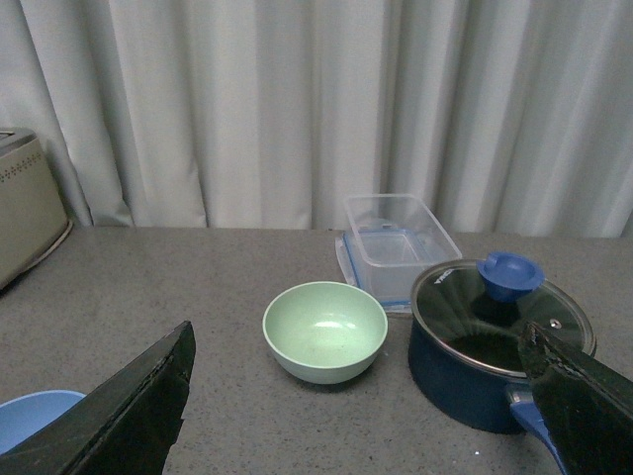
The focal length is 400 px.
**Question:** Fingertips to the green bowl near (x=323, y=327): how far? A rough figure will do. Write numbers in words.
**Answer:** Thirty-nine centimetres

